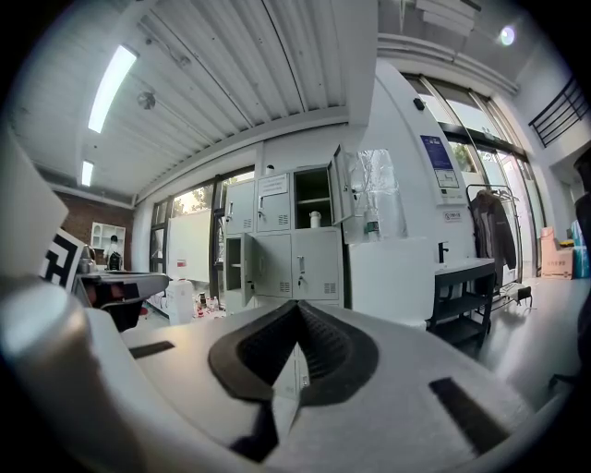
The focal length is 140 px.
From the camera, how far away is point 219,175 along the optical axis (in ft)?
7.041

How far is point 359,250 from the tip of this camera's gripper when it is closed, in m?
0.724

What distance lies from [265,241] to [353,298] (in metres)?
0.668

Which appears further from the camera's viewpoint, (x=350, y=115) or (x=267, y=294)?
(x=350, y=115)

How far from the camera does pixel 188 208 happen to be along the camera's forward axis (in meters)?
2.391

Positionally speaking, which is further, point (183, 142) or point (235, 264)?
point (183, 142)

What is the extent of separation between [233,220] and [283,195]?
45.6 cm

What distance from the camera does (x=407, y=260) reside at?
25.70 inches

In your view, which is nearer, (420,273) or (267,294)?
(420,273)

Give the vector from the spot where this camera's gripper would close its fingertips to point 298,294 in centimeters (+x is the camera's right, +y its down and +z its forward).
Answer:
(2.3, 33.5, 73.9)

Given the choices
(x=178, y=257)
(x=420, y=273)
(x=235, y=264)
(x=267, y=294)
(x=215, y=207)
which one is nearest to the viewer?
(x=420, y=273)

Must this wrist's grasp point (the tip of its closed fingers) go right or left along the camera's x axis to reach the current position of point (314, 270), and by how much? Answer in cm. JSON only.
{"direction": "right", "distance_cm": 11.9}

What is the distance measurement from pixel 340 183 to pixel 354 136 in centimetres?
110.2

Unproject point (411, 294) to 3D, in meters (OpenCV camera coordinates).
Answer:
(0.658, 0.347, 0.623)

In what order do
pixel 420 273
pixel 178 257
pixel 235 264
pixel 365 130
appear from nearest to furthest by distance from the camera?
pixel 420 273
pixel 235 264
pixel 365 130
pixel 178 257

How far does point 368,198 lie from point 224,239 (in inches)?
44.32

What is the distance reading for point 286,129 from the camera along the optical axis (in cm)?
147.7

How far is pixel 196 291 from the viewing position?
2.116m

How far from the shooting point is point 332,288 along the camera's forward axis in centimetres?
79.3

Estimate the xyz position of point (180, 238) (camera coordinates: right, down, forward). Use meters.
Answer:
(-2.366, 0.108, 2.368)

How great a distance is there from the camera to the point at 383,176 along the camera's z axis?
2.762 ft

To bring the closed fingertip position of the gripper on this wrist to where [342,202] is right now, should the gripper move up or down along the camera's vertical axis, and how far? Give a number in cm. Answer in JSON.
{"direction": "up", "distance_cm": 21.7}

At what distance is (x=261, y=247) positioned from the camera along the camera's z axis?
95.8 centimetres

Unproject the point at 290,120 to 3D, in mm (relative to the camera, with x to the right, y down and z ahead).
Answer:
(-70, -1383, 1428)

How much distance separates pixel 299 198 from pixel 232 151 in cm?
151.2

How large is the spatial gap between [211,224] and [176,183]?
1.345 metres

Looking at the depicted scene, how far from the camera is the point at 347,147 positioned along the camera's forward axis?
52.37 inches
